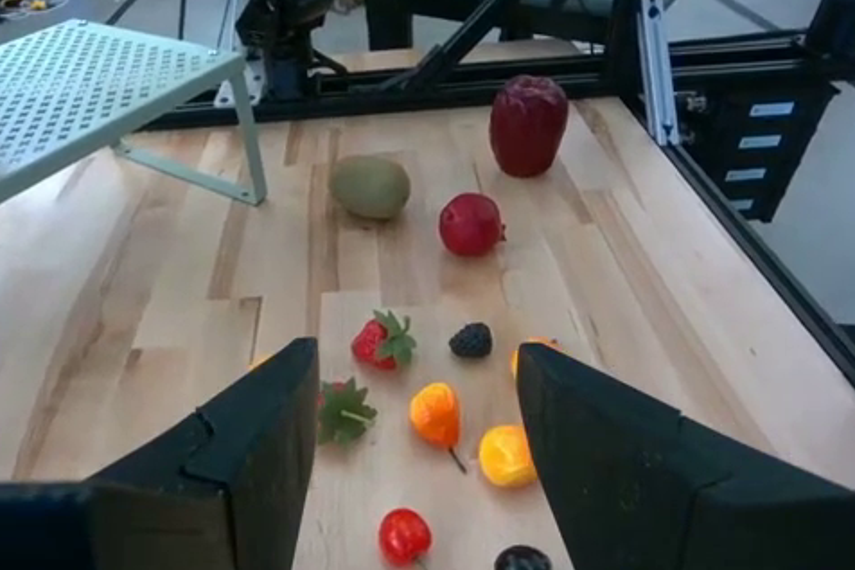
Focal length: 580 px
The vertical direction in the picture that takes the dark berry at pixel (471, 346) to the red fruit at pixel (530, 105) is up.
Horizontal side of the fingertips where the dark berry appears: right
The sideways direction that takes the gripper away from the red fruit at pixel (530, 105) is left.
